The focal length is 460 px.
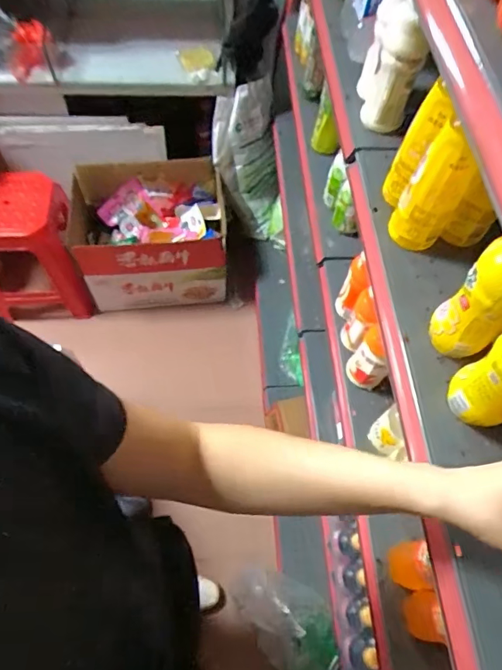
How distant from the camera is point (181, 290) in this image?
6.156 feet

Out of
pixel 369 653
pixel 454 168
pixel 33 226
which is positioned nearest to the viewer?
pixel 454 168

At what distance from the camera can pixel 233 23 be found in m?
1.54

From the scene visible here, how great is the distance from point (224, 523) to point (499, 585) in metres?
1.21

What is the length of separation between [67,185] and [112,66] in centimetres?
46.7

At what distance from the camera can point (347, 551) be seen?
0.91m

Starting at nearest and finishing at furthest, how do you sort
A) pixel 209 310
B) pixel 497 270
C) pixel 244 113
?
pixel 497 270 → pixel 244 113 → pixel 209 310

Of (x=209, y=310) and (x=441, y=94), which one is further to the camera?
(x=209, y=310)

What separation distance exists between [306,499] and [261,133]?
5.160 ft

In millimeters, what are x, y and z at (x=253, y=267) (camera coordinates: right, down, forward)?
(11, -292, 2014)

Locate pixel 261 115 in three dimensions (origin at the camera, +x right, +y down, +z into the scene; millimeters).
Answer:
(38, -823, 1739)

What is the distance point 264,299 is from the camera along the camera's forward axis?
205.1cm

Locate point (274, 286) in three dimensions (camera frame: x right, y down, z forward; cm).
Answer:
(10.0, -21.1, 200.3)

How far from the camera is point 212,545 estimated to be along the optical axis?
1.52 m

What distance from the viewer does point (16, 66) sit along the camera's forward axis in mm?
1543

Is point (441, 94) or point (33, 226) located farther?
point (33, 226)

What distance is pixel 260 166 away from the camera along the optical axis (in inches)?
72.01

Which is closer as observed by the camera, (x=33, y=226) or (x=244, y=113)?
(x=33, y=226)

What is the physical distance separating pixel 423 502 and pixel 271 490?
134 mm

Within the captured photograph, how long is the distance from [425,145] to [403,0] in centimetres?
21.2

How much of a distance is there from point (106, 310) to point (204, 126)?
2.686 feet

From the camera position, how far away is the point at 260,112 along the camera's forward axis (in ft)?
5.66

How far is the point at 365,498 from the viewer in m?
0.41
